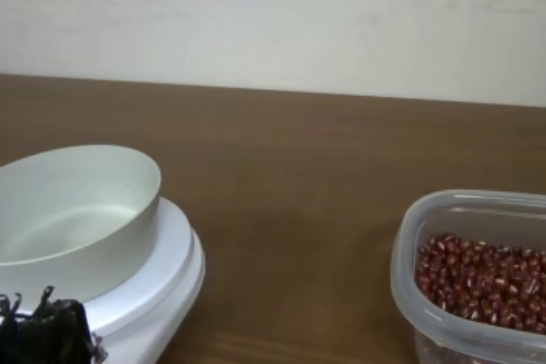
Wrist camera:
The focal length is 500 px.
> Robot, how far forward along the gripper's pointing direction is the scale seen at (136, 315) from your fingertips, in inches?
5.6 in
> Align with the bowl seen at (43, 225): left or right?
left
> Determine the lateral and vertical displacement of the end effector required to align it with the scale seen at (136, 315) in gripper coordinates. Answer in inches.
4.5 in left / 5.2 in down
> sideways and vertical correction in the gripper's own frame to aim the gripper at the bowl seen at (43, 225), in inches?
7.8 in left / 4.5 in down
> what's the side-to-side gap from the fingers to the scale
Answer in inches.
4.5 in left
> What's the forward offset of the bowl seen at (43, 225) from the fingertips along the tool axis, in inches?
8.2 in
